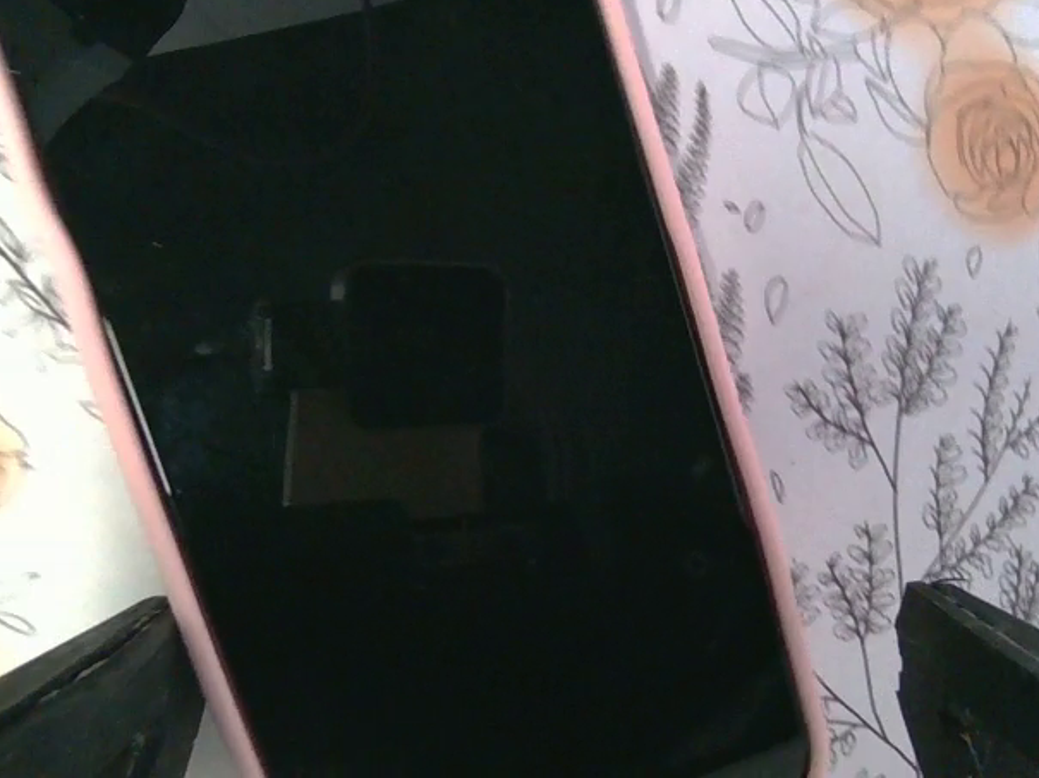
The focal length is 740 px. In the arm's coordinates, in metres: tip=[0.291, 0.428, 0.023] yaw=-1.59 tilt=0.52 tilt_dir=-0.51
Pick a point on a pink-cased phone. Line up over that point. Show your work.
Pink-cased phone: pixel (394, 385)
Going straight down, the gripper lands at: (537, 612)
Offset right in the picture: about -0.020 m
Offset up in the picture: about 0.033 m
Picture right, in the arm's axes = (cos(yaw), sin(yaw)) = (cos(-1.59), sin(-1.59)) = (-0.019, -1.000)
Picture up, in the arm's axes = (-sin(yaw), cos(yaw)) = (1.000, -0.019)
Move = offset right * picture right + offset up * picture up = -0.020 * (-0.019, -1.000) + 0.033 * (1.000, -0.019) = (0.033, 0.019) m
Target = tip + move = (0.291, 0.428) + (0.033, 0.019) = (0.324, 0.447) m
Length of the move = sqrt(0.033^2 + 0.019^2) = 0.038 m
Lined up already (within 0.02 m)? 0.038 >= 0.02, so no
